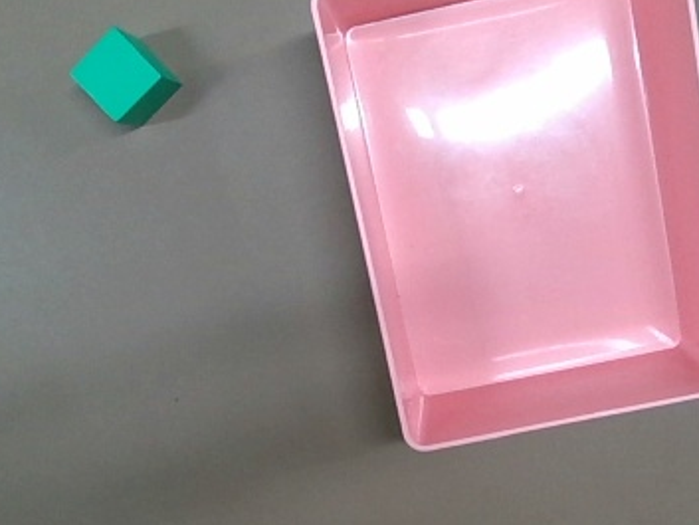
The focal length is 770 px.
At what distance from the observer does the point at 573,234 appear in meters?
0.605

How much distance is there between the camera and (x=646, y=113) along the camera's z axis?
587 millimetres

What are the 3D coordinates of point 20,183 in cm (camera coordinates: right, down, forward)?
(-26.6, -6.3, 64.9)

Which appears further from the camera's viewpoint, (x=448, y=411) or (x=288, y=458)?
(x=288, y=458)

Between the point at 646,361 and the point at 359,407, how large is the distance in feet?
0.780

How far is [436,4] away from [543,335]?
0.893 ft

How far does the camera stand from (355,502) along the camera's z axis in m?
0.652

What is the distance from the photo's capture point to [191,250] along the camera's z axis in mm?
641

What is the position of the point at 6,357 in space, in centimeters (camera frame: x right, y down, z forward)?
(-29.0, 8.2, 66.8)

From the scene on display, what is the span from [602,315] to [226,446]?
335 millimetres

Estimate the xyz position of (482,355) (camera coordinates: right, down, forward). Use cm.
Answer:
(11.0, 7.7, 62.5)

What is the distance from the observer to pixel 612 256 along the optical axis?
23.78 inches

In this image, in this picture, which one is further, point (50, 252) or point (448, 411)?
point (50, 252)

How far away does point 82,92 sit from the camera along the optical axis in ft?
2.082

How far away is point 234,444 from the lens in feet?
2.153

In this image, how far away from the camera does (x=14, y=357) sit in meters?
0.667

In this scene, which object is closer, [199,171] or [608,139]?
[608,139]

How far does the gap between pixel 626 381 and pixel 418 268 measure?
185 mm

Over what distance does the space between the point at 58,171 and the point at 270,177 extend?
0.173 metres

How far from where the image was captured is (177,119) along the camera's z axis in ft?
2.065

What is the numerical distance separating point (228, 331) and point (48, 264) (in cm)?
15.9
